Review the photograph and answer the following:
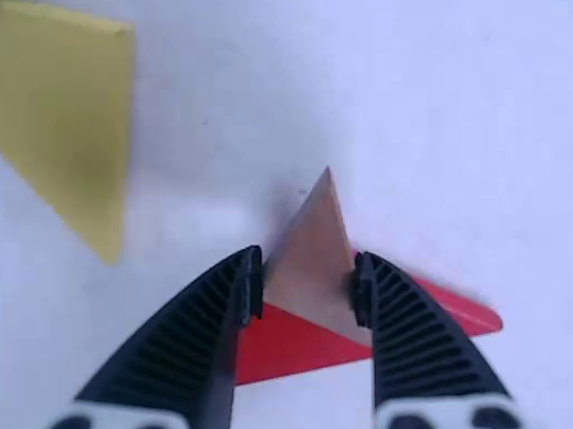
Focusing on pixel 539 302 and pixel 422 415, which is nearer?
pixel 422 415

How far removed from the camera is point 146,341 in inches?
3.78

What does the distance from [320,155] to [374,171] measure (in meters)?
0.016

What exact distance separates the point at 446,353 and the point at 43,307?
5.23 inches

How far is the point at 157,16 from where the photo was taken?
121mm

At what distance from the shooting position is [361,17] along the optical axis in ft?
0.382

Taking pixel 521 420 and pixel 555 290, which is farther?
pixel 555 290

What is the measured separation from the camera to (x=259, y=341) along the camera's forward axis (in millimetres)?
159

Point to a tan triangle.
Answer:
(320,212)

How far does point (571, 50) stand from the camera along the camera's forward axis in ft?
0.379

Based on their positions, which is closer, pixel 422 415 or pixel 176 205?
pixel 422 415

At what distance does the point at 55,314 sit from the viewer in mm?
170

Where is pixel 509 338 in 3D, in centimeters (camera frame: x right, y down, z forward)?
(7.1, 4.0, 15.7)

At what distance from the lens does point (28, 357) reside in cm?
18.1

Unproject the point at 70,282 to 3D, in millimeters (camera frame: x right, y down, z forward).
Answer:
(-68, 21, 163)

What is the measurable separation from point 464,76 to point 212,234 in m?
0.082

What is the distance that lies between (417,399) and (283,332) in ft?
0.262

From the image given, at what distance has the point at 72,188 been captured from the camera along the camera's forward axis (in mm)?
140
